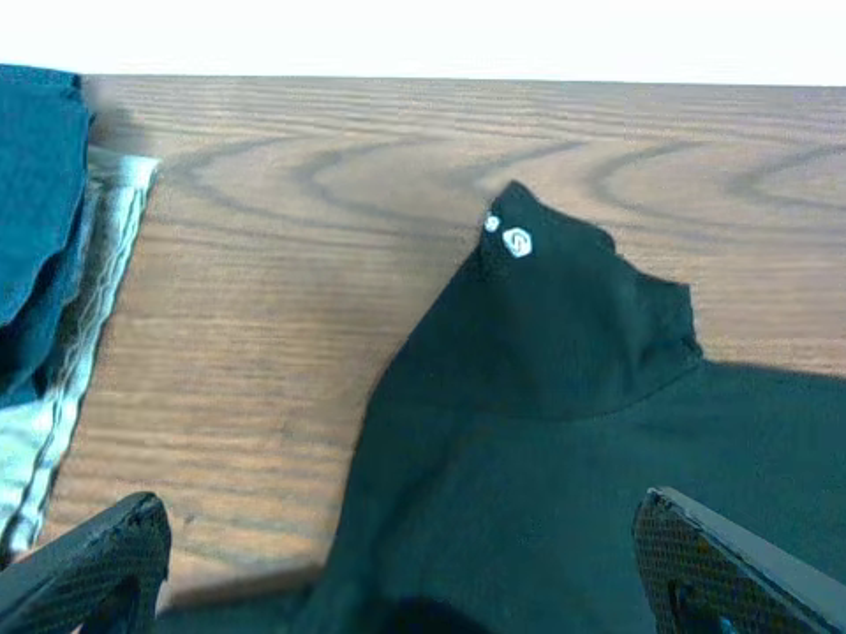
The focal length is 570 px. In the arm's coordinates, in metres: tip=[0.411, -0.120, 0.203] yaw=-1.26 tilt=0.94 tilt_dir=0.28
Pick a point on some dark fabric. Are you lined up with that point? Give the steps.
Dark fabric: pixel (552, 405)
Going straight down, the gripper lands at: (379, 586)
Gap right in the picture ≈ 0.095 m
Gap up in the picture ≈ 0.094 m
Picture right, in the arm's axes = (cos(yaw), sin(yaw)) = (cos(-1.26), sin(-1.26)) = (0.306, -0.952)
Picture up, in the arm's axes = (-sin(yaw), cos(yaw)) = (0.952, 0.306)
Move = gap right * picture right + gap up * picture up = 0.095 * (0.306, -0.952) + 0.094 * (0.952, 0.306) = (0.119, -0.062) m
New position = tip + move = (0.411, -0.120) + (0.119, -0.062) = (0.530, -0.182) m
Distance to move = sqrt(0.119^2 + (-0.062)^2) = 0.134 m
Lined up (within 0.02 m)? 0.134 >= 0.02, so no
